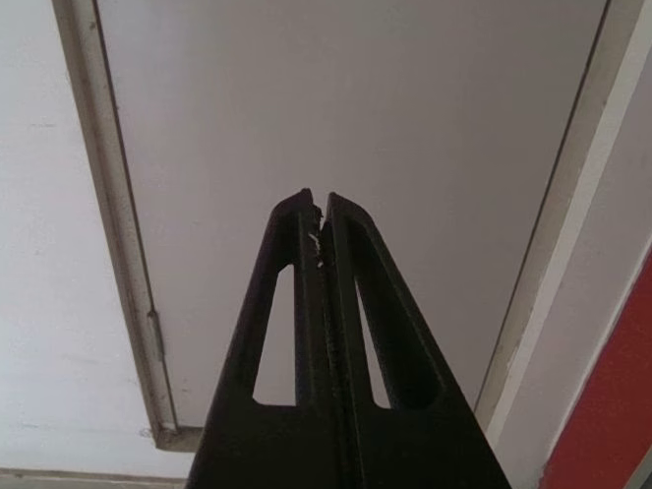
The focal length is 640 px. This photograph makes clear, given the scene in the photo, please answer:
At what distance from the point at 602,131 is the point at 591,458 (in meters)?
0.45

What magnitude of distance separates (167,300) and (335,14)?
459 mm

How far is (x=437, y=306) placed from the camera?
876 millimetres

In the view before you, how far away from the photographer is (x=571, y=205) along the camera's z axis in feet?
2.50

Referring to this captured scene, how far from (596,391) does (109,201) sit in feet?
2.22

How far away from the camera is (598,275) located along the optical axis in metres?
0.79

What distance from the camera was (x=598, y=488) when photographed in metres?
0.87

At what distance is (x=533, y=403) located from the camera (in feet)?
3.15

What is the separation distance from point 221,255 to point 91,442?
0.48 m

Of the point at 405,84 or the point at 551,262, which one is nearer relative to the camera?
the point at 405,84

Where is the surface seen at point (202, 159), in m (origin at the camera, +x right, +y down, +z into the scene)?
(-0.143, -0.098, 0.724)

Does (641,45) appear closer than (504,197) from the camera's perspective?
Yes

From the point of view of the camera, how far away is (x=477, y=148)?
718 mm

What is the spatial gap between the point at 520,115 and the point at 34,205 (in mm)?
556

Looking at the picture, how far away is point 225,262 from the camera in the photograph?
828 mm

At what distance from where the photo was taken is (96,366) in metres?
0.92

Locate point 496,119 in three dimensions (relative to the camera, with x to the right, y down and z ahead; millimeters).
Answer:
(178, -133, 696)

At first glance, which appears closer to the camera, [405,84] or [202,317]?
[405,84]

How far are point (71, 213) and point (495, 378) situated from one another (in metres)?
0.65

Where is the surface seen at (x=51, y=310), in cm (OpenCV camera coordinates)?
(-37.7, 9.0, 84.2)

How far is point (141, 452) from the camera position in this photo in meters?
1.07
